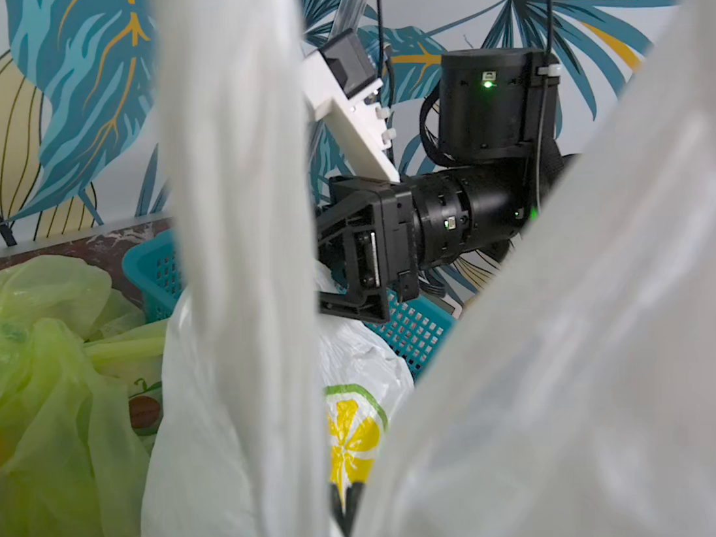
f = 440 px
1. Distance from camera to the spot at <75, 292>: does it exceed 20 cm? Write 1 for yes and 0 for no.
1
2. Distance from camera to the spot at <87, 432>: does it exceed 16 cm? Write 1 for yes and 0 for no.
1
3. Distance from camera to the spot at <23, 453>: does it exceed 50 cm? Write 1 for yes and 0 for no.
0
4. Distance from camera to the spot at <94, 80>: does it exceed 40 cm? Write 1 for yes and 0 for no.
1
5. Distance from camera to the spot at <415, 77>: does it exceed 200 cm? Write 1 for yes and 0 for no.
0
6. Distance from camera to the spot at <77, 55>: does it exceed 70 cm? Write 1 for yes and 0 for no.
0
